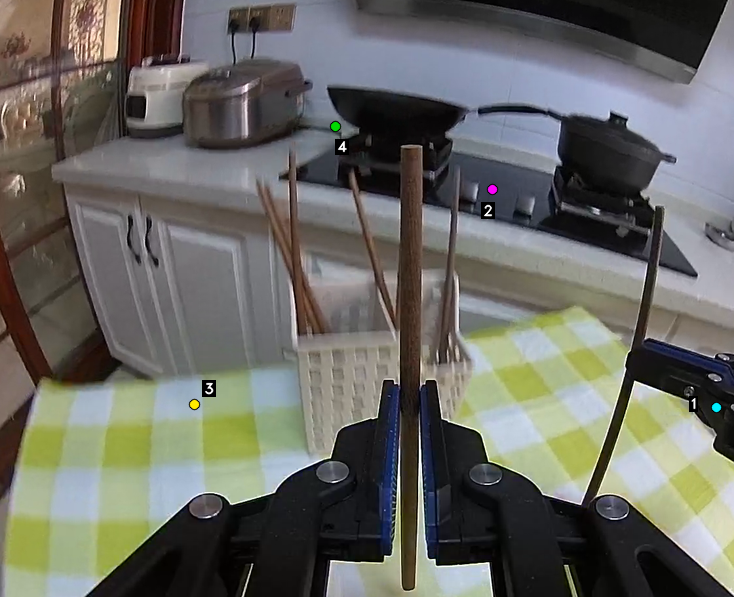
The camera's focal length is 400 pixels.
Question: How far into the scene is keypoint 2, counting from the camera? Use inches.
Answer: 29.8 inches.

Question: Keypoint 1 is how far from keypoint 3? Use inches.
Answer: 17.1 inches.

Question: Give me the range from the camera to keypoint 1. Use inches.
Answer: 4.4 inches.

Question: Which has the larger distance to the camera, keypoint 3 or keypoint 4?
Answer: Keypoint 4.

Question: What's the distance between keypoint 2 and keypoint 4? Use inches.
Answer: 23.0 inches.

